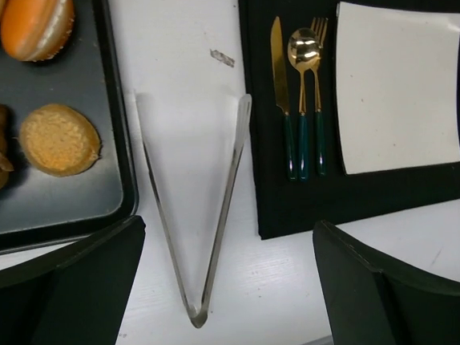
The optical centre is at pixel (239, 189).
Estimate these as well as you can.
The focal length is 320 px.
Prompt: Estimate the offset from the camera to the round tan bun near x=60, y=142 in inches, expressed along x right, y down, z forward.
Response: (-6.4, -1.7, 11.2)

